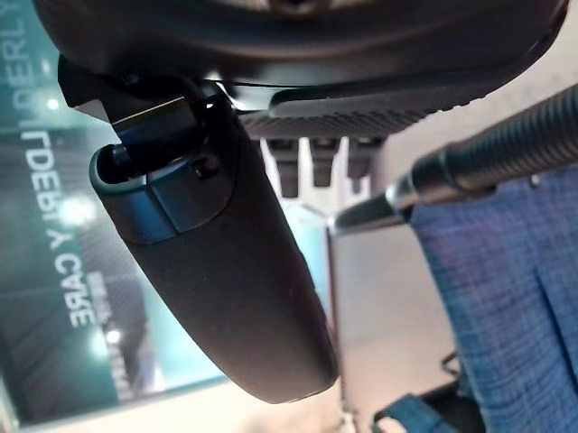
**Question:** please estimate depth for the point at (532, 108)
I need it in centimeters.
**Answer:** 7.9 centimeters.

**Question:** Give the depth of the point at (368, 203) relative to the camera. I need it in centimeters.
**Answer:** 14.9 centimeters.

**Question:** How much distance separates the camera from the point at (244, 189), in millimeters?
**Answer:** 65 millimeters.

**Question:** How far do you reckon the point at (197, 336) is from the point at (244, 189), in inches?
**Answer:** 1.7 inches.

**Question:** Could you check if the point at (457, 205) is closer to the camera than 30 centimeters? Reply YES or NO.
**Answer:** YES.

